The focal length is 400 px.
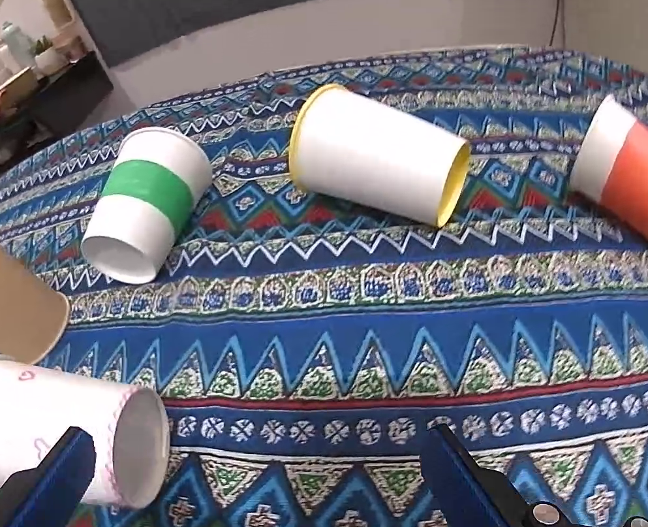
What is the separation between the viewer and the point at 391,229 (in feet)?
0.78

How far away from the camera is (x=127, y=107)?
0.98 metres

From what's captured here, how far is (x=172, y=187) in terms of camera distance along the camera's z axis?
24.0cm

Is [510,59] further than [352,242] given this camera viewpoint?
Yes

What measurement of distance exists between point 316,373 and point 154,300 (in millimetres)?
118

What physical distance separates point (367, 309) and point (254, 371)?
6.5cm

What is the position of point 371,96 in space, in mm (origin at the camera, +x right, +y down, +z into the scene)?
(50, -159, 362)

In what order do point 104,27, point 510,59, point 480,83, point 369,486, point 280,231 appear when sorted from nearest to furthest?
1. point 369,486
2. point 280,231
3. point 480,83
4. point 510,59
5. point 104,27

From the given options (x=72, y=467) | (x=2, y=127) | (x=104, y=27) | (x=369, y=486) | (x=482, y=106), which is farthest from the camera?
(x=104, y=27)

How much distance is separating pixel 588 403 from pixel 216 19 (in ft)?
3.33

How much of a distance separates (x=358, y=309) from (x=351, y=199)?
72 millimetres

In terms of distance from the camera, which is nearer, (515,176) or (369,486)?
(369,486)

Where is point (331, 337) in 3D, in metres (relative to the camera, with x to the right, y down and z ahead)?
(0.004, 0.036, 0.194)

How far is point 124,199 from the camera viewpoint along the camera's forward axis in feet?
0.72

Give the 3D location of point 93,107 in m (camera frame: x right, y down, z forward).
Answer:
(-0.556, -0.419, 0.842)

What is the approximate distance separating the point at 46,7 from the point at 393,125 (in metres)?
1.08

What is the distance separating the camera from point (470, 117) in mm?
319

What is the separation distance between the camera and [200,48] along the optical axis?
0.88m

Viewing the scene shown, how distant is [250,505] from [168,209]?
0.18 m

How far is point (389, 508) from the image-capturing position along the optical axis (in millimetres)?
135

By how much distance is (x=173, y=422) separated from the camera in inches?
6.90

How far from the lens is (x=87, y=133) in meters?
0.45

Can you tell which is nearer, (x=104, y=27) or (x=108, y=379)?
(x=108, y=379)
